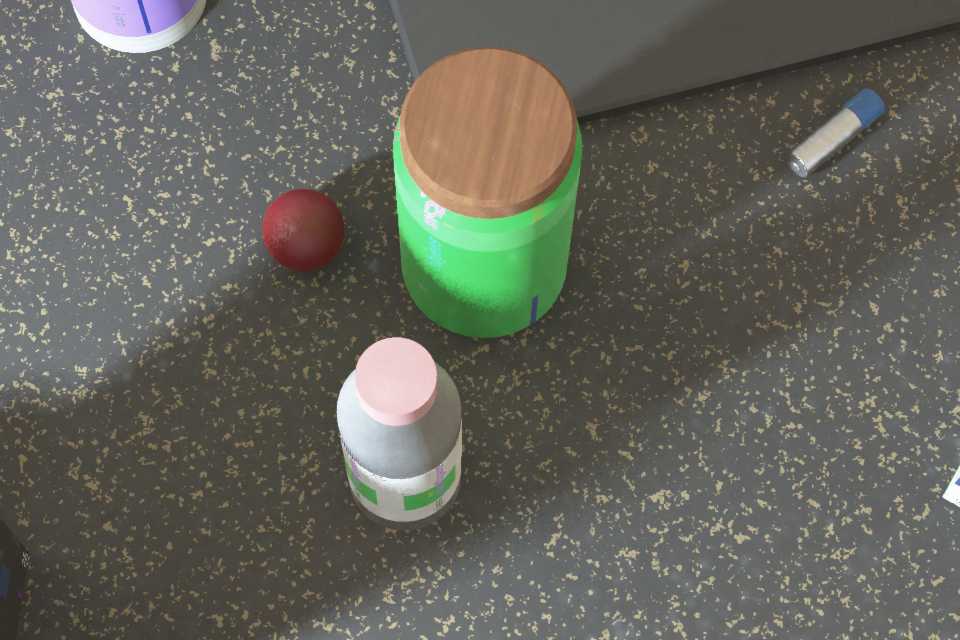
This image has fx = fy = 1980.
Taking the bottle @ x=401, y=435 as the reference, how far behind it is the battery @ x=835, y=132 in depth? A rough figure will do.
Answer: 152mm.
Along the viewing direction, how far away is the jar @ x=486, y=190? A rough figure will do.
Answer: 739mm.
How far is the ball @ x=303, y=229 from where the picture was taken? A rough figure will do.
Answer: 849mm.
